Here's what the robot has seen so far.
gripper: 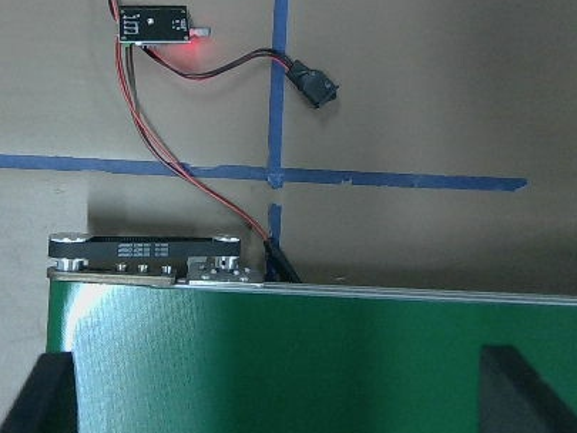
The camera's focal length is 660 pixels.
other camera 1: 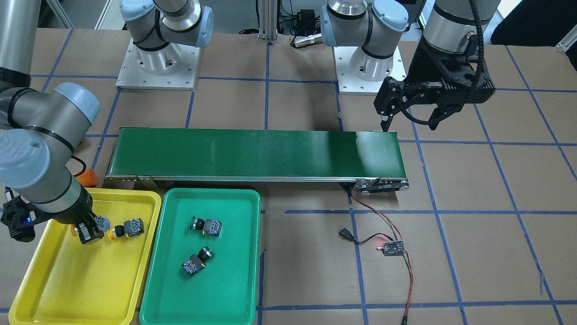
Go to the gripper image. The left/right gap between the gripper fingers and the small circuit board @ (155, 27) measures 61mm left.
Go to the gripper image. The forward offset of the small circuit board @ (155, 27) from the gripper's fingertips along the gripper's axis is 324mm.
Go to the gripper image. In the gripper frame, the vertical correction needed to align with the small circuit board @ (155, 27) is 92mm up.
